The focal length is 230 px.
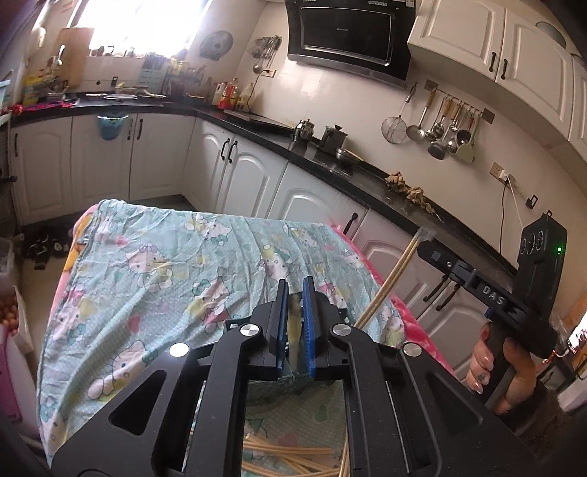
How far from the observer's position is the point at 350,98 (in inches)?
46.97

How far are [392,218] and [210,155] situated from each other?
1.058 m

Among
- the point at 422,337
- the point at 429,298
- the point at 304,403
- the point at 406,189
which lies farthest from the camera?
the point at 406,189

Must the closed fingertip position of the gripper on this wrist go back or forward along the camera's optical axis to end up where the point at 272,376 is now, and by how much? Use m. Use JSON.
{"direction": "back", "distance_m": 0.068}

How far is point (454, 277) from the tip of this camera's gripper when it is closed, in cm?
15.7

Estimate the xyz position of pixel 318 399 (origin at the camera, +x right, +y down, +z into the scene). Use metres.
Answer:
(0.039, 0.254, 0.277)

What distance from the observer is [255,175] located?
1.042 m

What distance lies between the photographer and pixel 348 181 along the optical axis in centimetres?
76.1

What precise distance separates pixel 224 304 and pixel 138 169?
4.087 feet

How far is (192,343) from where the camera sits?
0.283 metres

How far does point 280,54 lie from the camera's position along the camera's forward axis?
1.395 m

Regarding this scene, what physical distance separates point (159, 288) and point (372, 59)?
1412 millimetres

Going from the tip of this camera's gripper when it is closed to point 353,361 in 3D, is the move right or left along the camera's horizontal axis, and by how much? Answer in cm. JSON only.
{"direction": "right", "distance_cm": 1.9}

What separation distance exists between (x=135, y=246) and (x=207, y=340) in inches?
9.99

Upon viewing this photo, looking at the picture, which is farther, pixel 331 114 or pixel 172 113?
pixel 331 114

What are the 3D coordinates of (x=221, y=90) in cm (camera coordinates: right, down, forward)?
(-56.9, -113.6, 146.9)

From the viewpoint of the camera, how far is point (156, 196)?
4.461 feet

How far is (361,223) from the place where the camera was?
782 millimetres

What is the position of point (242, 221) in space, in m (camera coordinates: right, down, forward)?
(-0.139, -0.033, 0.613)

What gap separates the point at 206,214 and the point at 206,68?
1.654m

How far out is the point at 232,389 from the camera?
0.048 metres

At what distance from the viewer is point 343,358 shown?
2.58 inches

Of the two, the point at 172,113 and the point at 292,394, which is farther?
the point at 172,113

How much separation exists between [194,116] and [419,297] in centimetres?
155.4

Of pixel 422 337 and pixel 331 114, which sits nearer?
pixel 422 337

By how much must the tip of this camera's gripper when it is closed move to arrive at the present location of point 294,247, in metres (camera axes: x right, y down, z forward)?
(0.004, 0.001, 0.469)

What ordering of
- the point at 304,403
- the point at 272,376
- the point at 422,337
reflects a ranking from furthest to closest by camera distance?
the point at 422,337 → the point at 304,403 → the point at 272,376
